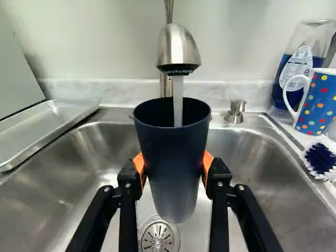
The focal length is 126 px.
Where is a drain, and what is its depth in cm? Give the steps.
Pixel: (158, 239)
Edges: (141, 233), (179, 233)
Size in the image = 179 - 141 = 38 px
Physical size ≈ 10.2 cm
Depth = focal length × physical size / size in the image = 126 × 10.2 / 38 = 33.8 cm
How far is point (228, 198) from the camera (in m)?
0.115
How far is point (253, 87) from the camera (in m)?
0.398
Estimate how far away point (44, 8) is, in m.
0.362
